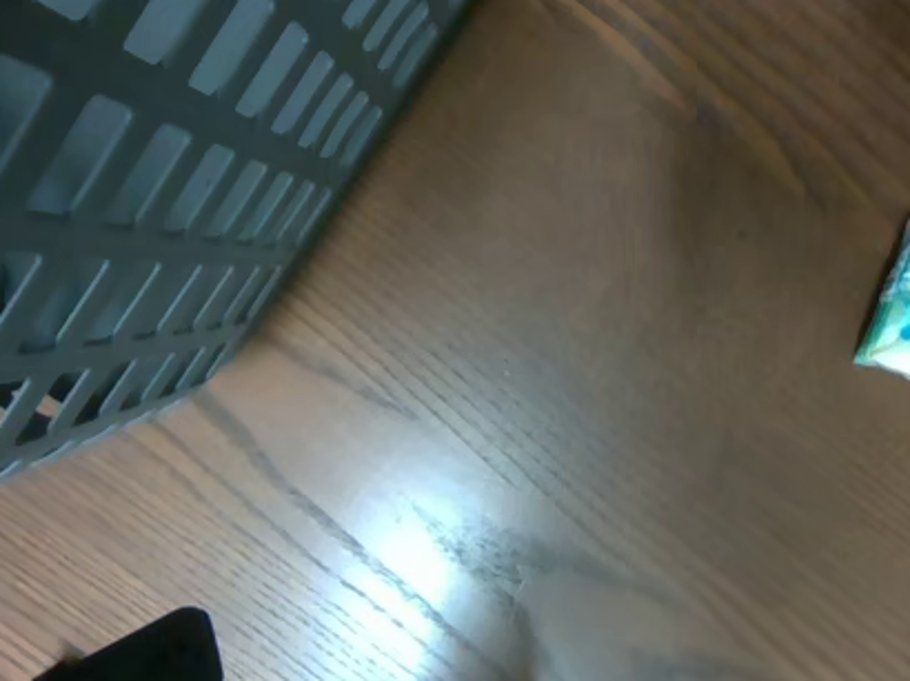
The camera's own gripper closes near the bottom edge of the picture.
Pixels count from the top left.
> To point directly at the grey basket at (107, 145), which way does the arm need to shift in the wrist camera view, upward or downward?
Up.
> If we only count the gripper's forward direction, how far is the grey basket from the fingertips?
89 mm.
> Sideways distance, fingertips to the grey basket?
95 mm left.
